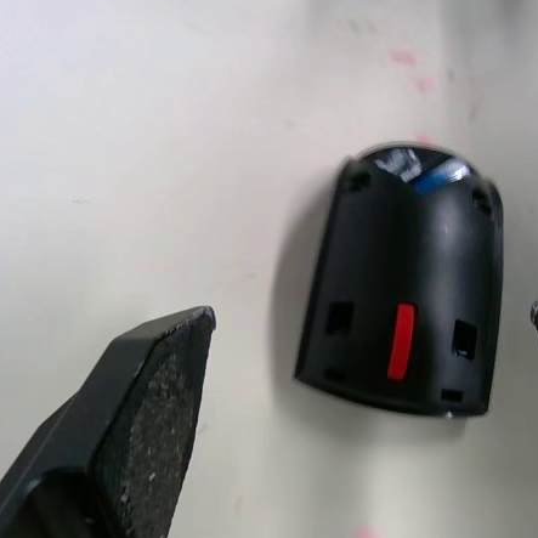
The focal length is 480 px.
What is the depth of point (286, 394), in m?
0.157
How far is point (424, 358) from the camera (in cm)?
14.2
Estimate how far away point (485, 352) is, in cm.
15.0
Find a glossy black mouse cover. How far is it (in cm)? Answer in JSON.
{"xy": [400, 332], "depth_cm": 14.3}
